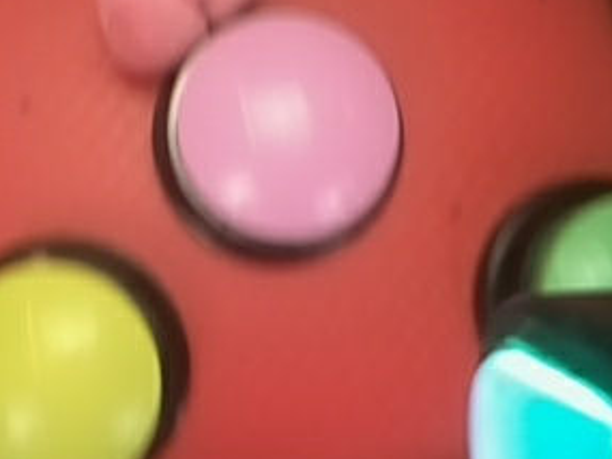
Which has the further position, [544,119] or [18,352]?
[544,119]

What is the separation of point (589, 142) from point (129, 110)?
0.576ft

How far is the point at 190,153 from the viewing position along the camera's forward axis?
0.228 metres

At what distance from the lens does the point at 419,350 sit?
0.266 m

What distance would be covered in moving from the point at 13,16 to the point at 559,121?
211mm

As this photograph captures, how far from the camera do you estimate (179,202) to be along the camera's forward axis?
0.786ft

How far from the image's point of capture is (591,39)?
0.929ft

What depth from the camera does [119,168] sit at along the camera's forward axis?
0.820 ft

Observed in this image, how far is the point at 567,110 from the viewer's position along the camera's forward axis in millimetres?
280

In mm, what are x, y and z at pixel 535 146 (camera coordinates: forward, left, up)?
(277, -88, 31)

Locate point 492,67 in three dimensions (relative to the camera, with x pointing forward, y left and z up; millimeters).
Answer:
(275, -72, 62)

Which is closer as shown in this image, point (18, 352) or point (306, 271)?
point (18, 352)

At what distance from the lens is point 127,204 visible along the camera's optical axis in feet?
0.821

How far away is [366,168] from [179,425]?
11.0cm

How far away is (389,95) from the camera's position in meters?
0.239

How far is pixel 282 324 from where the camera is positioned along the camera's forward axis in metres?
0.258

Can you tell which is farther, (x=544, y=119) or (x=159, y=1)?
(x=544, y=119)

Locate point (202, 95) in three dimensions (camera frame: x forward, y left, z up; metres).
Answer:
(0.228, 0.033, 0.044)

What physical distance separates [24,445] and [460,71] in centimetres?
20.1

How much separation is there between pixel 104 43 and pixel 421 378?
0.551 feet

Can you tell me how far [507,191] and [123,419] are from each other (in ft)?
0.526
